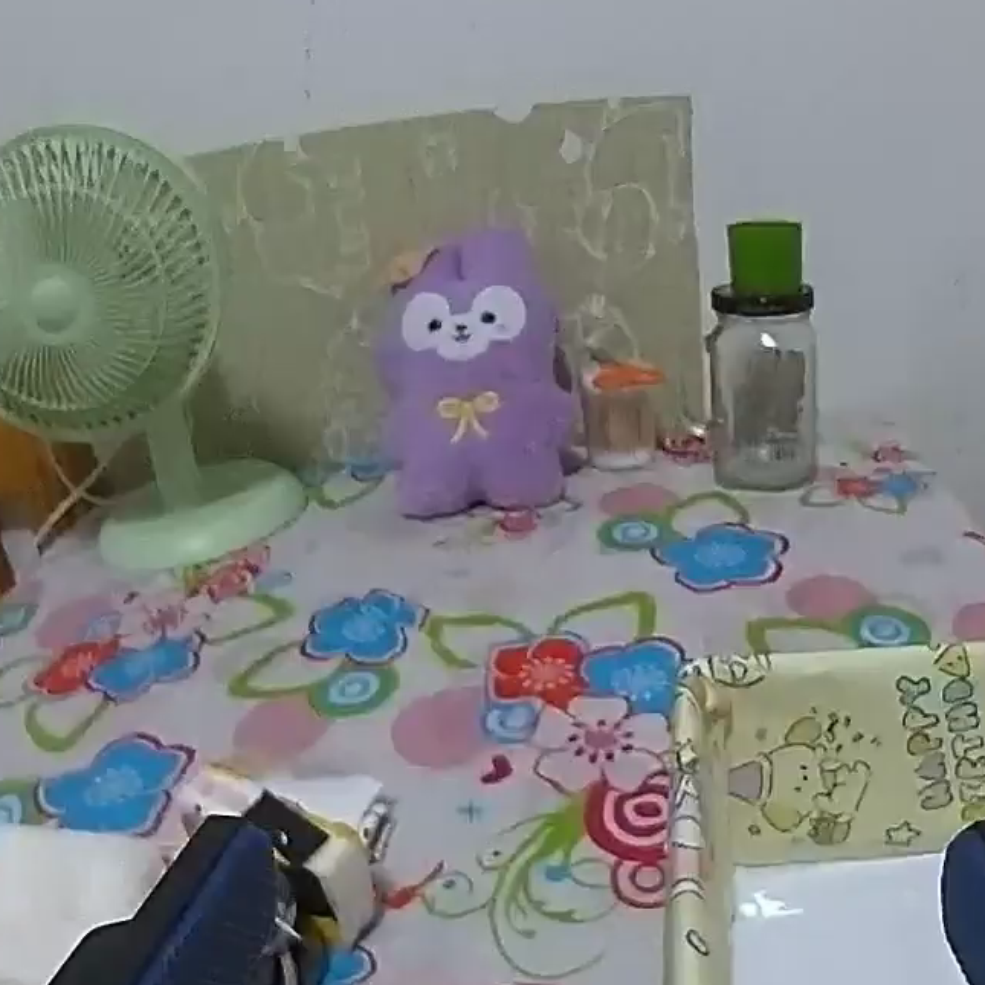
[request] Sorting the image centre and the green lid by x ascending, which comes first, the object or the centre? Return JSON.
[reply] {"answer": "the centre"}
[request] After rotating the image 180 degrees, is the purple plush toy on the right or left of the green desk fan? Return JSON.
[reply] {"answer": "left"}
[request] Split the photo with one vertical cut so the purple plush toy and the green desk fan land in different parts: is the purple plush toy in the right or left part? Return JSON.
[reply] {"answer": "right"}
[request] Sharing only one half of the picture, left or right, which half would mostly show the green lid? Return JSON.
[reply] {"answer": "right"}
